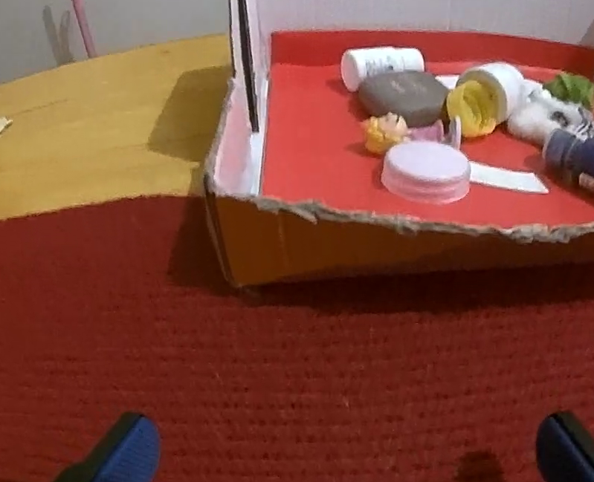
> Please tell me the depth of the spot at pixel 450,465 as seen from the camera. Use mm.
116 mm.
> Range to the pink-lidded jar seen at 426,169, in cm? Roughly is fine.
19 cm.
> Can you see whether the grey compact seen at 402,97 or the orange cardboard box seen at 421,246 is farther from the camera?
The grey compact.
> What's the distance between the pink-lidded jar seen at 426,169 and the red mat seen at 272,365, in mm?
105 mm.
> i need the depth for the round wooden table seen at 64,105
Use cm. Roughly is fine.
33 cm.
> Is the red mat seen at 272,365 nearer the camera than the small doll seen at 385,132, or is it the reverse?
The red mat.
